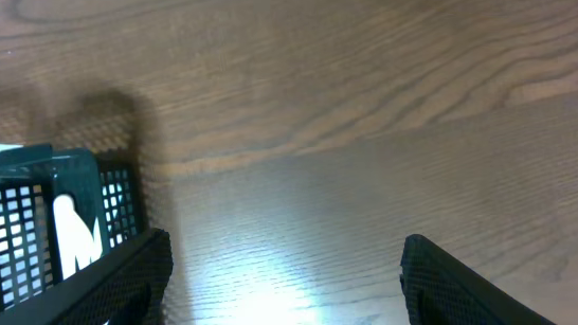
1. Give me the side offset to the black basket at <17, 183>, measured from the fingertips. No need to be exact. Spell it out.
left twenty-eight centimetres
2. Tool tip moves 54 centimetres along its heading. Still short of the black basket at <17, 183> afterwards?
no
